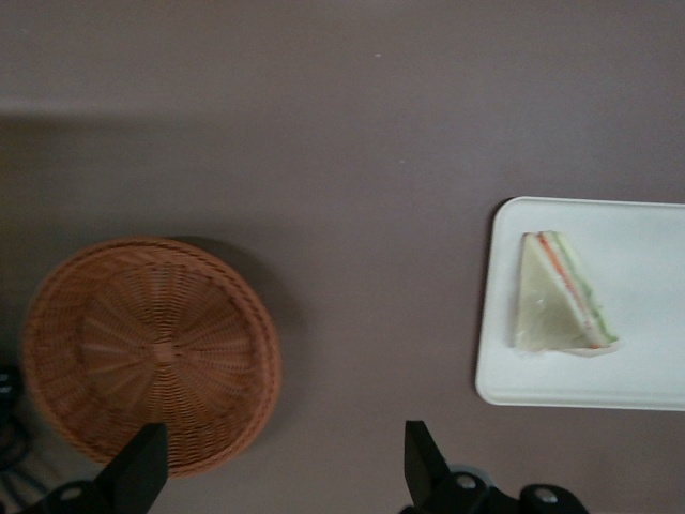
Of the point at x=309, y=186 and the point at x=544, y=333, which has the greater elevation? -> the point at x=544, y=333
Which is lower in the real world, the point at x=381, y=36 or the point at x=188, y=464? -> the point at x=381, y=36
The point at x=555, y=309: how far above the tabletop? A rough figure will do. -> around 5cm
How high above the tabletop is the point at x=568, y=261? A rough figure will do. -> around 3cm
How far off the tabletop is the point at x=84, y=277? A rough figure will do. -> around 3cm
